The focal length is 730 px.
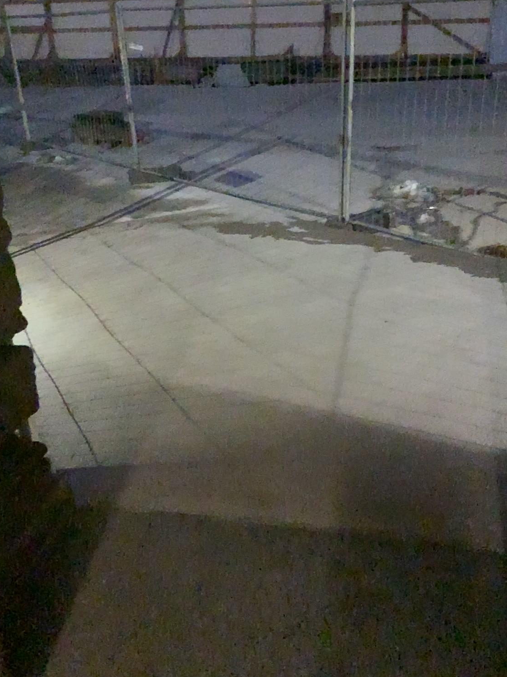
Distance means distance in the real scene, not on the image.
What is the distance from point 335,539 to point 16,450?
100cm

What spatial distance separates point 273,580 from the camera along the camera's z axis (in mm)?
2068

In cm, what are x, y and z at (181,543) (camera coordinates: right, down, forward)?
(-22, 63, 225)

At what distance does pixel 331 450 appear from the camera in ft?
9.08

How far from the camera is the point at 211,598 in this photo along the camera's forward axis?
2014 mm

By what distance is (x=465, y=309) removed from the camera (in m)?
4.25

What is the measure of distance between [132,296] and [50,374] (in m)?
1.27

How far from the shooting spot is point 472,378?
3318 mm

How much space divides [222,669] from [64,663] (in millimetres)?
395

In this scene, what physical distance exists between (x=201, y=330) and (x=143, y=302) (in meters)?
0.68

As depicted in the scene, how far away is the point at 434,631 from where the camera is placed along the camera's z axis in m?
1.85

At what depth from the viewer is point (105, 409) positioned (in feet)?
10.5

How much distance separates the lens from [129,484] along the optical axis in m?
2.59

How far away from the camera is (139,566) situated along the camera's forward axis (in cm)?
215

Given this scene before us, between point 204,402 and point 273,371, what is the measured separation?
17.5 inches

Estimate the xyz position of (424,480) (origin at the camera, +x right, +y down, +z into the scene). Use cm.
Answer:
(60, 50, 253)

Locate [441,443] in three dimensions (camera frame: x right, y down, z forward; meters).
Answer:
(0.72, 0.40, 2.78)

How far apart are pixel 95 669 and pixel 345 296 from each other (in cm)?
319
